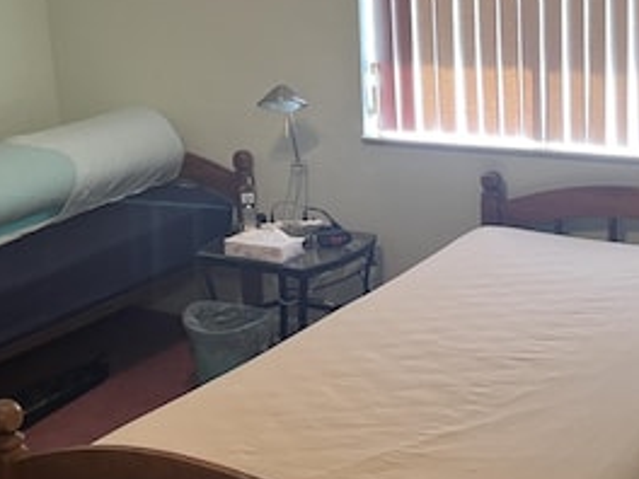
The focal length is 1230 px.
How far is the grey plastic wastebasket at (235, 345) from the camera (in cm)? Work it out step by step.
Edge pixels: (182, 325), (278, 325)
Actual span ≈ 30.0 cm
Span in pixels = 278 - 182 = 96 px
Distance from the camera = focal length * actual span / span in pixels = 1230 * 30.0 / 96 = 384.4 cm
